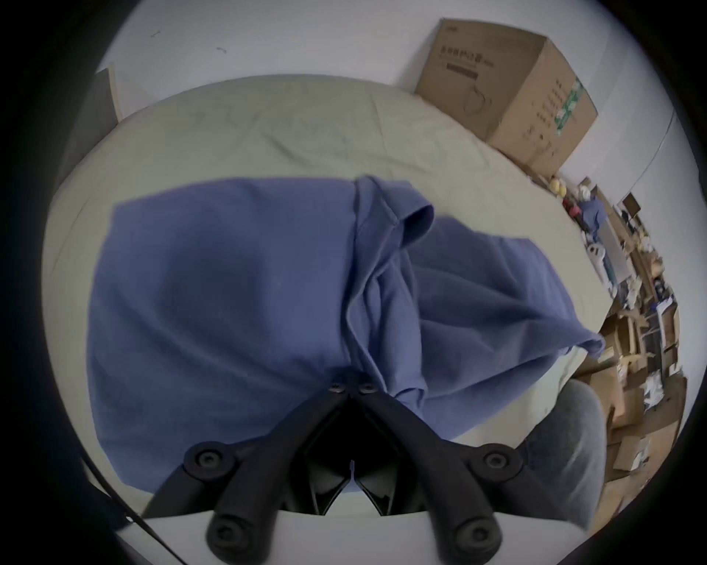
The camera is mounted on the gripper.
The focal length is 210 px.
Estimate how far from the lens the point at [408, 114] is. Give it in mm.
299 mm
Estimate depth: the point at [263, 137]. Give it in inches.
6.6 in
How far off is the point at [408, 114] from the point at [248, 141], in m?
0.303 m
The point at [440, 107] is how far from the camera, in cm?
46.2 cm
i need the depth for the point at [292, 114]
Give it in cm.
20.1 cm
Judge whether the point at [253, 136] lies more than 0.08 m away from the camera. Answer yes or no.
Yes
